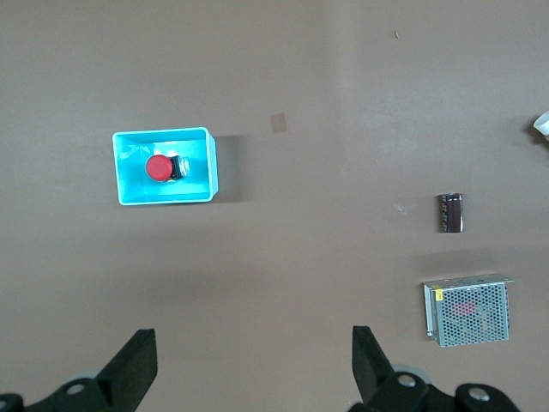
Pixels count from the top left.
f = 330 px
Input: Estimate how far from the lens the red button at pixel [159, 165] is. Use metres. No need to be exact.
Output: 0.48 m
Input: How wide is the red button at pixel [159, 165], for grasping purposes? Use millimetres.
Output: 37 mm
